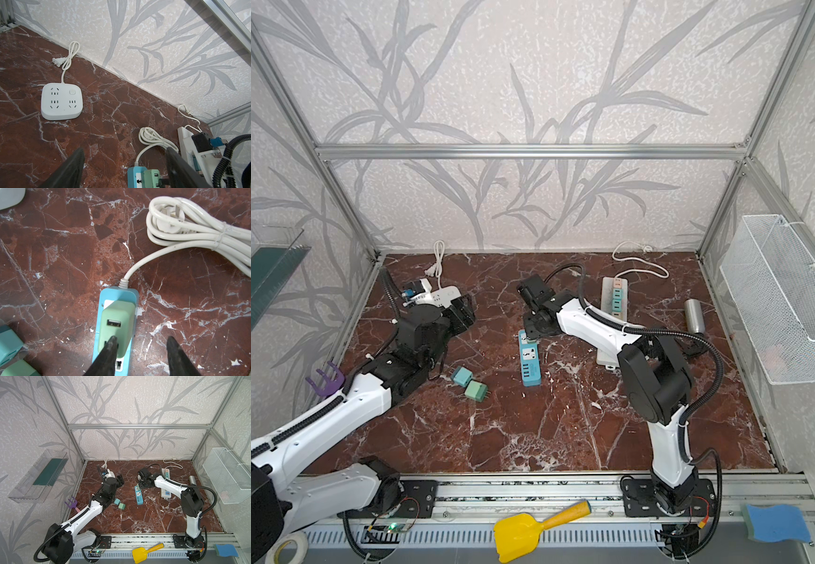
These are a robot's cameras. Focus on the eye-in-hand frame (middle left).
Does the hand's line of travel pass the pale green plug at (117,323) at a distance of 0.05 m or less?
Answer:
Yes.
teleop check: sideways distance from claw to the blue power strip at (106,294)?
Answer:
Around 4.3 cm to the left.
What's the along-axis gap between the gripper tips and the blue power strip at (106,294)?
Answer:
The blue power strip at (106,294): 6.0 cm.
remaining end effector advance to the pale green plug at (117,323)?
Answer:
The pale green plug at (117,323) is 1.0 cm ahead.
